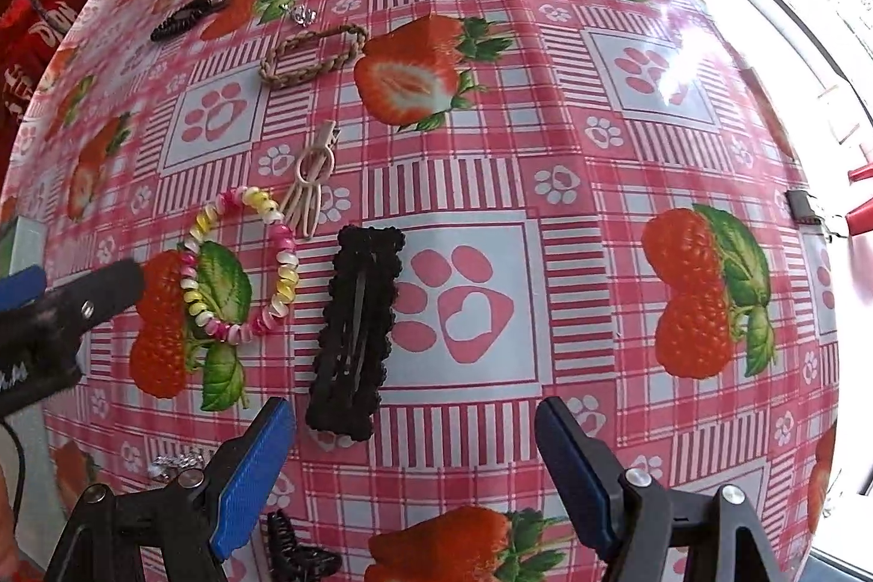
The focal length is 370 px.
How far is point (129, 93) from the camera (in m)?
0.20
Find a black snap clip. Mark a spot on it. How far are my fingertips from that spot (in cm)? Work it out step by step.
Where the fingertips would meet: at (416, 408), depth ≈ 12.9 cm
Black snap clip: at (357, 335), depth ≈ 13.7 cm
Ahead = object depth − fingertip depth = 13.7 − 12.9 = 0.8 cm
Right of the fingertips ≈ -2.2 cm
Down from the fingertips ≈ -2.6 cm
Distance = √(ahead² + right² + down²) = √(0.8² + (-2.2)² + (-2.6)²) = 3.5 cm
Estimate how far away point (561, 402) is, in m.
0.10
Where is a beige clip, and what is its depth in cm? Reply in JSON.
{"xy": [309, 179], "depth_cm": 15.3}
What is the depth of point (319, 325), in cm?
14.6
